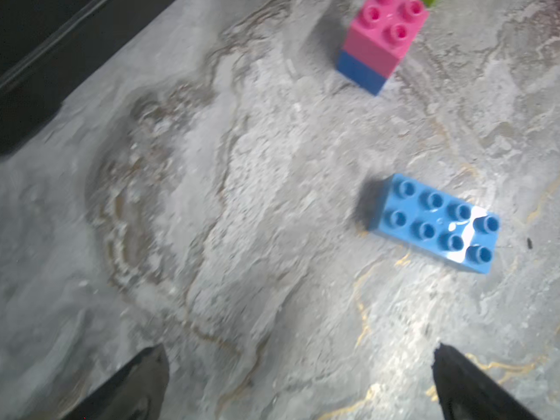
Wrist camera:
To center the pink brick seen at (388,23) on the tool axis, the gripper moves 45 millimeters to the right and 97 millimeters up.
The long blue lego brick seen at (419,217) lies ahead of the gripper tips, along the gripper axis, by 71 millimeters.
The gripper, to aim squarely at the long blue lego brick seen at (419,217), must move in the image up.
Relative to the gripper, the long blue lego brick seen at (419,217) is on the right.
The camera depth at the pink brick seen at (388,23) is 147 millimeters.
